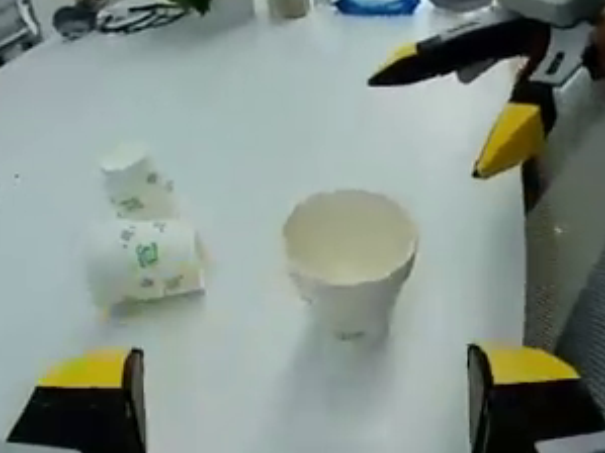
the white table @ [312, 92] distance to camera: 56.4 centimetres
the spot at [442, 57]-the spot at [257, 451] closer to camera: the spot at [257, 451]
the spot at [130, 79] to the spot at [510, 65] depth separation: 10.8 centimetres
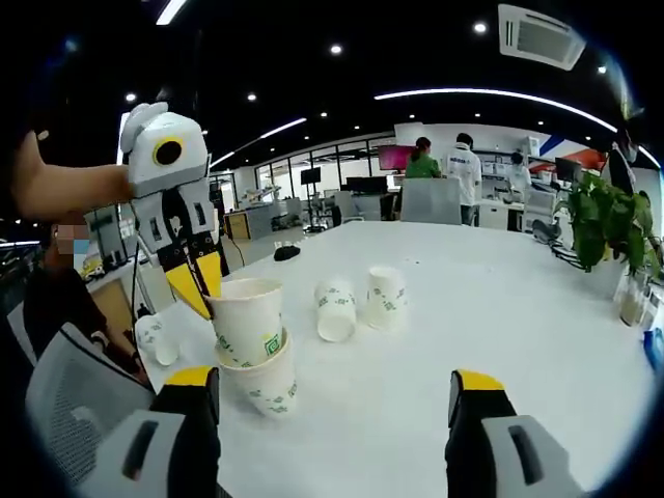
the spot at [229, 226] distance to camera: 497.1 centimetres
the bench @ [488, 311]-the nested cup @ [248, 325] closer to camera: the nested cup
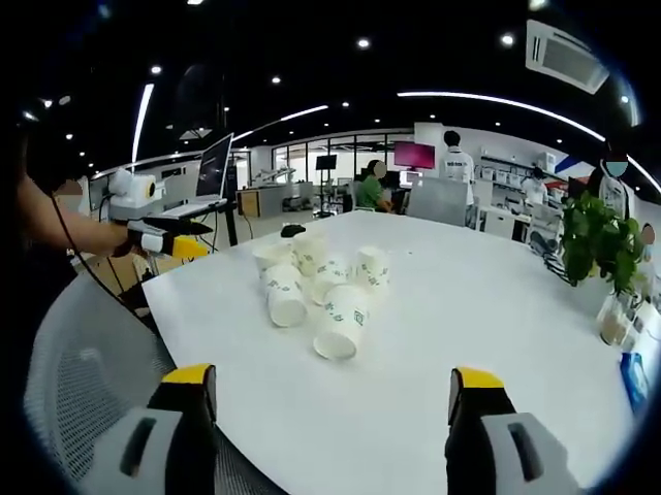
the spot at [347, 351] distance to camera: 24.3 centimetres
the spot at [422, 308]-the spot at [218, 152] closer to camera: the spot at [422, 308]
